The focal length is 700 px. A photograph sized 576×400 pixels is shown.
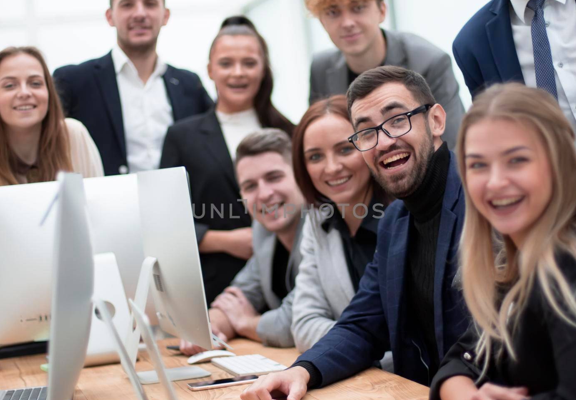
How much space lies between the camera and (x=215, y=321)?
2.70 meters

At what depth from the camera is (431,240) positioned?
188 centimetres

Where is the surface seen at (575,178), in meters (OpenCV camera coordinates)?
(0.52, -0.04, 1.25)

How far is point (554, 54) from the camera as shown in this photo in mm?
2226

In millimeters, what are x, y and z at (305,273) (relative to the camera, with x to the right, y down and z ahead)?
(62, 258, 2444)

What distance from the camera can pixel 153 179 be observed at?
184 centimetres

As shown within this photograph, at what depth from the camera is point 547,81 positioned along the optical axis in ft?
7.29

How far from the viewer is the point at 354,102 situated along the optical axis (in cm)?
199

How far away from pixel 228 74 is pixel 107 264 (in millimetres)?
1944

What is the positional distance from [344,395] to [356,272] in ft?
2.34

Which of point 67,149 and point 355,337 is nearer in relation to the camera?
point 355,337

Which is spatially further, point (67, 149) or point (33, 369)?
point (67, 149)

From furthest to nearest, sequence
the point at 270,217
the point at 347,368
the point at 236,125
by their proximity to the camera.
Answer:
the point at 236,125 → the point at 270,217 → the point at 347,368

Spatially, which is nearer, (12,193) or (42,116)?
(12,193)

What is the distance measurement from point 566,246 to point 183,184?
3.02 feet

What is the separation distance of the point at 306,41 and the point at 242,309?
3.96m

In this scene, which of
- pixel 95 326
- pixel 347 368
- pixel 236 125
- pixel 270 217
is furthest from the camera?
pixel 236 125

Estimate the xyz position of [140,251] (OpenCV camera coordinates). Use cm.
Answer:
(-43, 15, 203)

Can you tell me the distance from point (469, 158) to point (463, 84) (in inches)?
107

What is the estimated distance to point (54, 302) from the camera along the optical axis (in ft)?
3.70

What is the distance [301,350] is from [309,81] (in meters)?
1.61

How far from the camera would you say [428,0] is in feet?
13.9

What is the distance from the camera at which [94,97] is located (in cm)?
377
